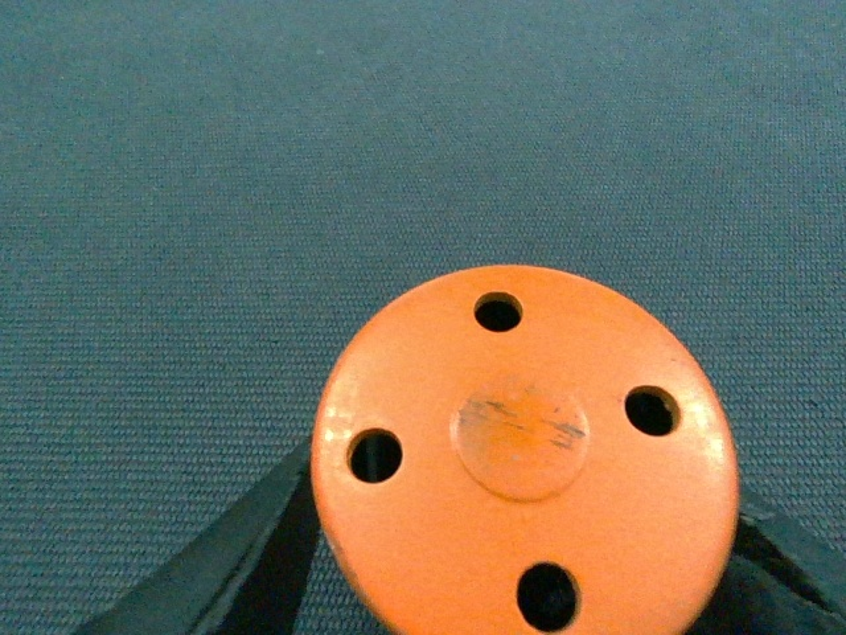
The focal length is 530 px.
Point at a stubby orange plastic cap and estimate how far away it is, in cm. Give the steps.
Position in the image: (524, 462)
Edges: (313, 450), (734, 450)
Size in pixels = 734 - 313 = 421 px
Real size ~ 5.5 cm
Depth = focal length * real size / size in pixels = 530 * 5.5 / 421 = 6.9 cm
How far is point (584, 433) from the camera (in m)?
0.07
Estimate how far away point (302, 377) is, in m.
0.15
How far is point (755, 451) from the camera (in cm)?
13.3
